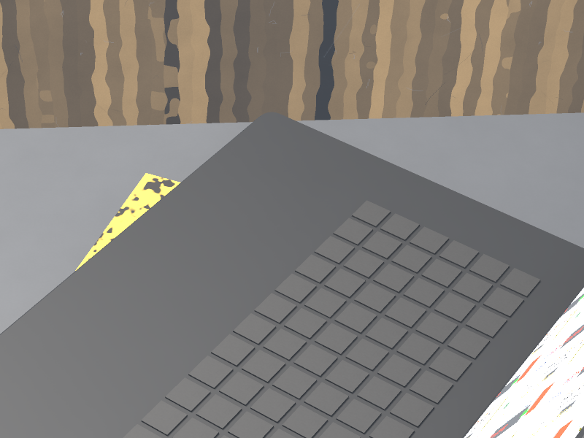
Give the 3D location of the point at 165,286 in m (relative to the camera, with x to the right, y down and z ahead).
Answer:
(-0.067, 0.036, 0.827)

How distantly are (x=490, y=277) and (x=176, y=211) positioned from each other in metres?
0.179

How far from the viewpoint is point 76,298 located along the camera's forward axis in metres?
0.817

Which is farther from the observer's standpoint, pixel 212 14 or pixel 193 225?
pixel 212 14

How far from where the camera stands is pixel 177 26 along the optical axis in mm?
1001

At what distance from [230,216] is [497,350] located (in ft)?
0.565

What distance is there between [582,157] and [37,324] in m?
0.352

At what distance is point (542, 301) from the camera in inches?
32.64

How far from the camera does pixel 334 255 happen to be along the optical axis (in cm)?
84.9

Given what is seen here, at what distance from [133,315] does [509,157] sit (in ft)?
0.874

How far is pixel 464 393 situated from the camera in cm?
77.6

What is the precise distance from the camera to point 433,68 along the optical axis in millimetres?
1043

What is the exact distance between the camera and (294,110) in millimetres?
1055

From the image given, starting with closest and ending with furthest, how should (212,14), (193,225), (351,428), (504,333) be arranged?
(351,428) → (504,333) → (193,225) → (212,14)

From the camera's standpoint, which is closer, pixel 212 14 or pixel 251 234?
pixel 251 234

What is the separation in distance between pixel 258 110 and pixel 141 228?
21.5 centimetres

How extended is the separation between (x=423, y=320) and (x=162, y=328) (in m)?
0.136

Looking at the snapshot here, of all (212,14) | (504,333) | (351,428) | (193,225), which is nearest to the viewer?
(351,428)

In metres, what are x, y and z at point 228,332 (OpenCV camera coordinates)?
(-0.033, 0.059, 0.803)

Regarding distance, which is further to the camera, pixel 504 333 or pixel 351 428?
pixel 504 333

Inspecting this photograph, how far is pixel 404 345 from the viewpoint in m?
0.799

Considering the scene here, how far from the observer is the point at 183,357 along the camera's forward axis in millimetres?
788

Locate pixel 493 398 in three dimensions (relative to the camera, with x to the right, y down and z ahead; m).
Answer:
(0.100, 0.089, 0.775)
